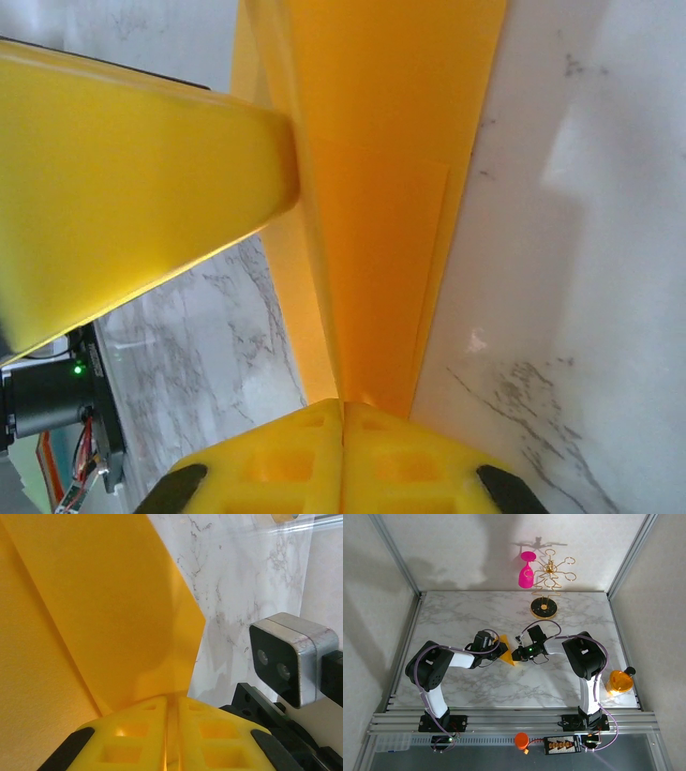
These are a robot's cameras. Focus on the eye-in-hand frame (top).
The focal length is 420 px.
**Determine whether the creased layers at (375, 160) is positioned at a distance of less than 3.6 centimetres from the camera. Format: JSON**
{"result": false}

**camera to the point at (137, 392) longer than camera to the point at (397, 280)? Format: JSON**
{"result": true}

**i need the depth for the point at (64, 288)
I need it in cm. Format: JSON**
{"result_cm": 4.9}

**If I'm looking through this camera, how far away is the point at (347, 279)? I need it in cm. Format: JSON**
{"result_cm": 8.8}

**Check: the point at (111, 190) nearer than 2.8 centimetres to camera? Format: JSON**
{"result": false}

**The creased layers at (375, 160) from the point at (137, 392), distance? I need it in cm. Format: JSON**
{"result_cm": 27.3}

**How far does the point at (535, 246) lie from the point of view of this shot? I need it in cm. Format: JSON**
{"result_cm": 6.4}

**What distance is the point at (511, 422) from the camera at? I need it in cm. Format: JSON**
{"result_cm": 6.9}

